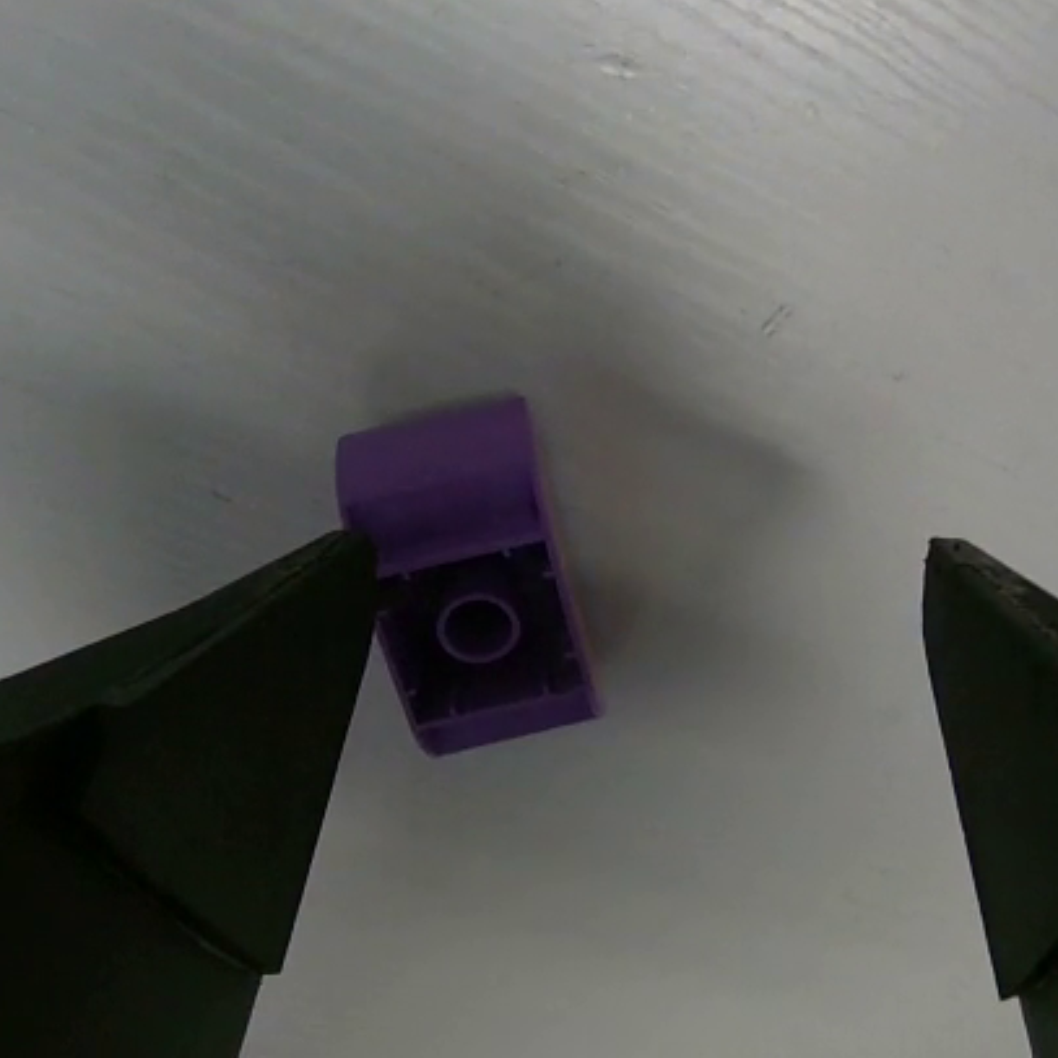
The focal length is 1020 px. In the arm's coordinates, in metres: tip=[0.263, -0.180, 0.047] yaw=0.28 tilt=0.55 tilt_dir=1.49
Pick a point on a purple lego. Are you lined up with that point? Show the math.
Purple lego: pixel (477, 622)
Going straight down, the gripper lands at: (609, 465)
Gap right in the picture ≈ -0.024 m
Gap up in the picture ≈ -0.019 m
Picture right, in the arm's axes = (cos(yaw), sin(yaw)) = (cos(0.28), sin(0.28)) = (0.961, 0.276)
Picture up, in the arm's axes = (-sin(yaw), cos(yaw)) = (-0.276, 0.961)
Move = gap right × picture right + gap up × picture up = -0.024 × (0.961, 0.276) + (-0.019) × (-0.276, 0.961) = (-0.018, -0.025) m
Goal = tip + move = (0.263, -0.180) + (-0.018, -0.025) = (0.245, -0.205) m
Distance to move = √((-0.018)² + (-0.025)²) = 0.031 m
Lined up (within 0.02 m)? 0.031 ≥ 0.02, so no
